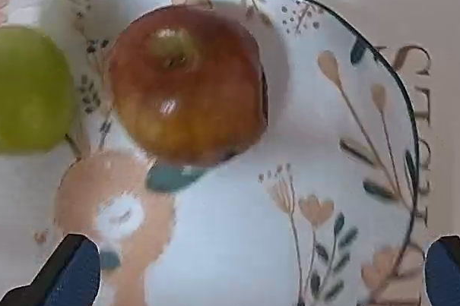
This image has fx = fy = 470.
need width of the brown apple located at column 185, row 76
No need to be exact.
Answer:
6 centimetres.
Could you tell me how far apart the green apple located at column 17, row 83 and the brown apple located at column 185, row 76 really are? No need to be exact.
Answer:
8 centimetres.
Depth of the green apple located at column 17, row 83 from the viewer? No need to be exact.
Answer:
17 centimetres.
